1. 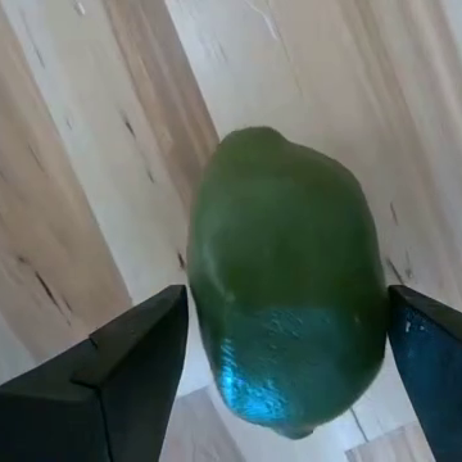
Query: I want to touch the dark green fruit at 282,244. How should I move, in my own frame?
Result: Left: 0.00 m, then up: 0.02 m, then back: 0.01 m.
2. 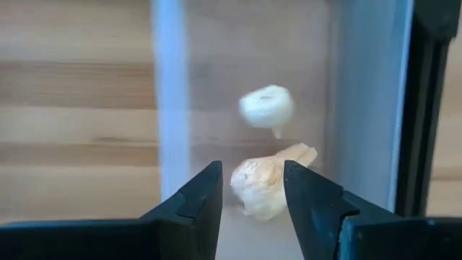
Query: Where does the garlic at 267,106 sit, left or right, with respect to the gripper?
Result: Right.
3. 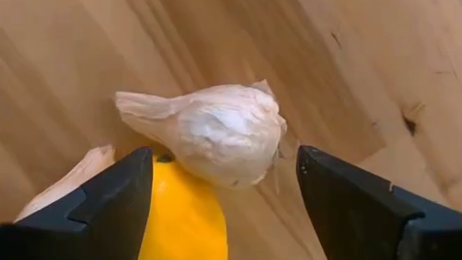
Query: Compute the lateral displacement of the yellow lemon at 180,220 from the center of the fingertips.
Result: Left: 0.02 m.
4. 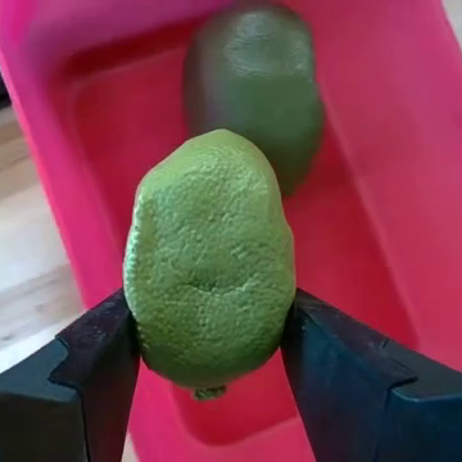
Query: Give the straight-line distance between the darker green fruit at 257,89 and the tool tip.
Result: ~0.07 m.
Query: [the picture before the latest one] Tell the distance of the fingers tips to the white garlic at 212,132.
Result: ~0.01 m.
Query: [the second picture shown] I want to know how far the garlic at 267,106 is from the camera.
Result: ~0.18 m.
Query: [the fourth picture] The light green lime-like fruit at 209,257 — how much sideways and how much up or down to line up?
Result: Left: 0.00 m, then up: 0.02 m.
